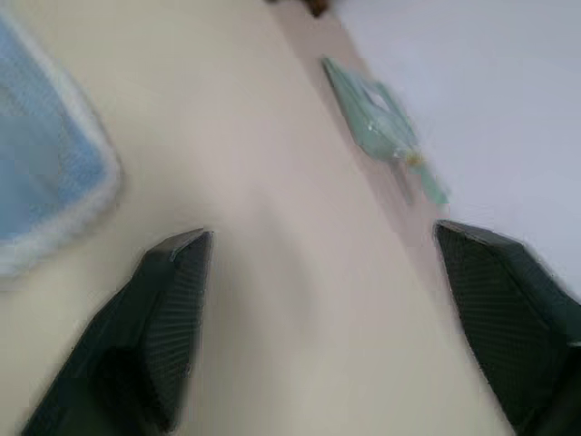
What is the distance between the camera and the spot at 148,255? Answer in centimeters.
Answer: It's roughly 7 centimeters from the lens.
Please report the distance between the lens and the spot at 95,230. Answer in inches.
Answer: Roughly 5 inches from the viewpoint.
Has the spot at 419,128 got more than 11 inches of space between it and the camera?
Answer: yes
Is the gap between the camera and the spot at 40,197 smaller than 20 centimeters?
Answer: yes
